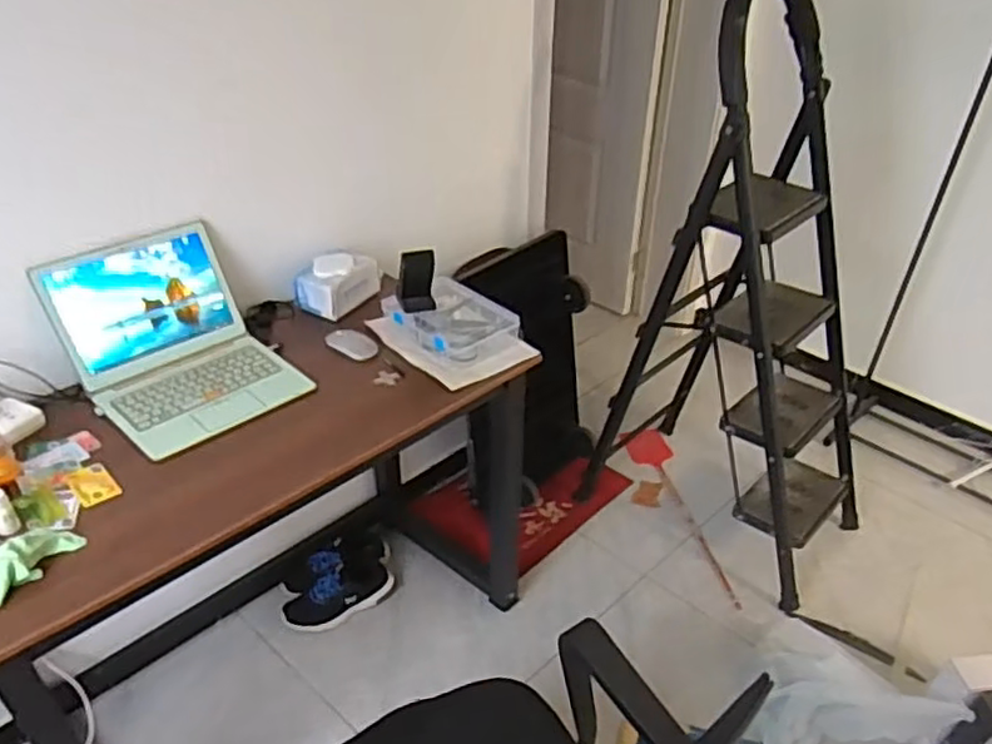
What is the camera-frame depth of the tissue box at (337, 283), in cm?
155.0
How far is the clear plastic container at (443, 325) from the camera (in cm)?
149.3
